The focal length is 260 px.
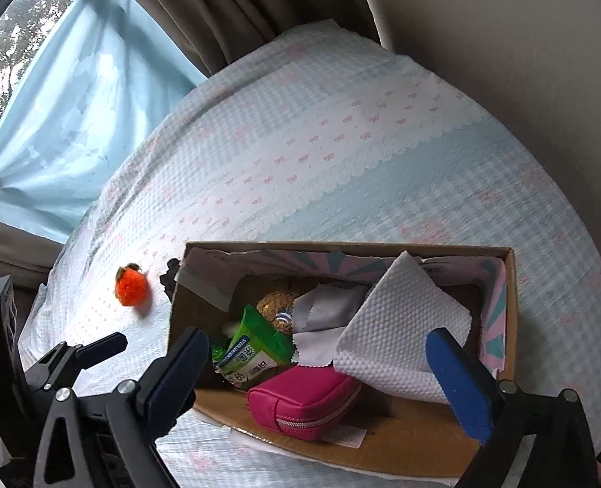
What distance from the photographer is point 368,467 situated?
127mm

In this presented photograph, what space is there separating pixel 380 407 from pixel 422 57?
2.442ft

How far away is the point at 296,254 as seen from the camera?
226 millimetres

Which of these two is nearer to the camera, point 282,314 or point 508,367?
point 508,367

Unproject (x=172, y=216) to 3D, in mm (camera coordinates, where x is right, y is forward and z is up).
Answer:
(-254, 477, 57)

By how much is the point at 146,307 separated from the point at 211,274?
0.248 m

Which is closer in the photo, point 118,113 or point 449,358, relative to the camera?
point 449,358

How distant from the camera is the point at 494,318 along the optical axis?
0.156m

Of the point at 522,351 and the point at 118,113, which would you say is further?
the point at 118,113

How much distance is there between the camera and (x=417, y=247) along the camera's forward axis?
17.1cm

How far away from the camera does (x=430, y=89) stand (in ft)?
1.093

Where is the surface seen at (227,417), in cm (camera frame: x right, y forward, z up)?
(-7.0, 19.6, -15.7)

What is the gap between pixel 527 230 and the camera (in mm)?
216

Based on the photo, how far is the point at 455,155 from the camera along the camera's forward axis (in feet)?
0.926

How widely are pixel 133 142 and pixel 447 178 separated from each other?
1090mm

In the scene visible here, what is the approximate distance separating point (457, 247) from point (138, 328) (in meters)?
0.531

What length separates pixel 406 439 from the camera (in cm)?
15.9

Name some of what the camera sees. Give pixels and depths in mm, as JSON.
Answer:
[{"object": "brown plush toy", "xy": [278, 304], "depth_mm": 269}, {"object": "white textured towel", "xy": [399, 341], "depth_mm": 173}, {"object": "grey cloth", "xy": [322, 319], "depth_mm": 249}, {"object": "cardboard box", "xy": [508, 307], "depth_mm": 130}, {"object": "green wipes pack", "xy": [254, 349], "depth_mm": 242}, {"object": "orange plush fruit", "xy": [130, 287], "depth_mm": 408}]
